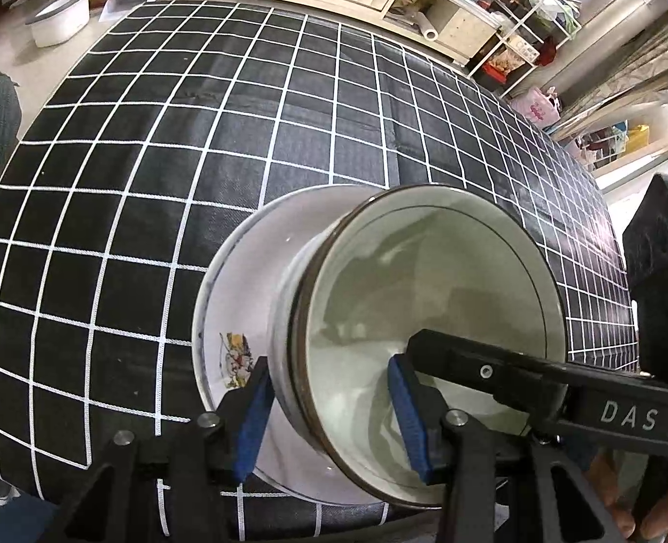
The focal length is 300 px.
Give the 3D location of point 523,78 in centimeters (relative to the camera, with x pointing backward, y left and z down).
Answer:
(-124.8, -115.1, -119.0)

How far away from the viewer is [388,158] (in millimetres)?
254

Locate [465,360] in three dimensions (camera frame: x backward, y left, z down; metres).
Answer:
(-0.098, -0.048, 0.032)

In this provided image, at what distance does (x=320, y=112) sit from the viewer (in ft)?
0.80

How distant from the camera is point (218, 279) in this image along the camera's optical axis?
13.2cm

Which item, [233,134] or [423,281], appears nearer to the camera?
[423,281]

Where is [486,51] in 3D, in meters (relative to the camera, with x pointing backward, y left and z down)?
(-1.185, -0.872, -1.273)

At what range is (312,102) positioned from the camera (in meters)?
0.24

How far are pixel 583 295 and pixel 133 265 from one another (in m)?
0.55

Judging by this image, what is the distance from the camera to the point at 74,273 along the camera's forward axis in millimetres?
136

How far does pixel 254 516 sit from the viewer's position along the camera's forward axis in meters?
0.13

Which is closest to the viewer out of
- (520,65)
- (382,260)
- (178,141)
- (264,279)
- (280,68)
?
(382,260)

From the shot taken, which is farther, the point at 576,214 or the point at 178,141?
the point at 576,214

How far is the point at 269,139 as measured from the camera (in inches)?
8.47

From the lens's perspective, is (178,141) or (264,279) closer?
(264,279)

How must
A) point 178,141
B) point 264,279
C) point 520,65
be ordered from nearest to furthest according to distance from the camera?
point 264,279 → point 178,141 → point 520,65

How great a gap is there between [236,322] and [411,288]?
0.08 m

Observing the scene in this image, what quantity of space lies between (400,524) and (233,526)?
0.12m

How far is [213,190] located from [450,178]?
227 millimetres

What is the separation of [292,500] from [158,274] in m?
0.16

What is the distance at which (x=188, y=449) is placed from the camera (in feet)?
0.19

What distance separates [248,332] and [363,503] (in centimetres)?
10.4

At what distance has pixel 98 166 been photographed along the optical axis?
0.521 ft
